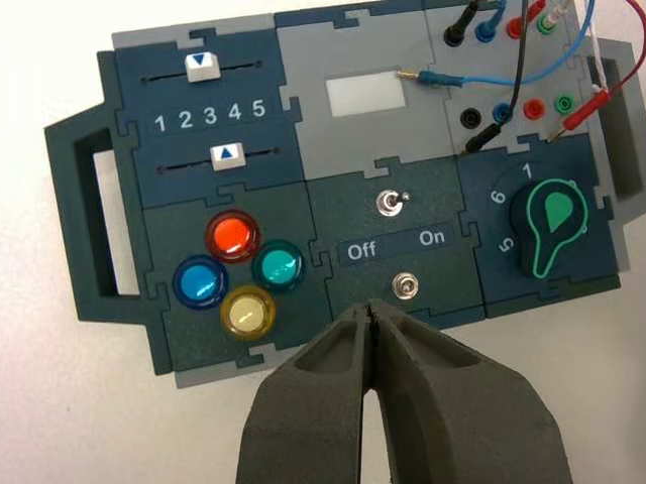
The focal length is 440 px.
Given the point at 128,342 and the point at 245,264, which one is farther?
the point at 128,342

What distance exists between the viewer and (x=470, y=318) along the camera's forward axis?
0.920ft

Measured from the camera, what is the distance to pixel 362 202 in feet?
0.909

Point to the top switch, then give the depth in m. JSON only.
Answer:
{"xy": [391, 205], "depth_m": 0.274}

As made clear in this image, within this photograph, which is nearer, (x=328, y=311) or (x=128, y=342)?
(x=328, y=311)

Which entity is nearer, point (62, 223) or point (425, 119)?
point (62, 223)

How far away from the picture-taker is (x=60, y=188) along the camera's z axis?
261 mm

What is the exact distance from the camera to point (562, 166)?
0.291 metres

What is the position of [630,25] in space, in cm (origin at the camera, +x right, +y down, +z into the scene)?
(28.9, -20.4, 39.7)

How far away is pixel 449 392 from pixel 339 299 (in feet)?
0.646

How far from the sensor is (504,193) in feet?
0.938

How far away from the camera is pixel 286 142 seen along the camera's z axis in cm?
27.4

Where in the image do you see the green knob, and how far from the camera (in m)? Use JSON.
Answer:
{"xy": [552, 226], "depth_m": 0.265}

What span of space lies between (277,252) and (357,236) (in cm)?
5.2

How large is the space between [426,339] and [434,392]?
0.026 m

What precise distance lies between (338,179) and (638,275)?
0.303m

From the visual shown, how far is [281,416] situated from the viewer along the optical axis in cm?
7.2

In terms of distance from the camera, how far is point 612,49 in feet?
0.978

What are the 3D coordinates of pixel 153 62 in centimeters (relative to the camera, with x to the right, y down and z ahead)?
(-10.3, -11.0, 26.9)
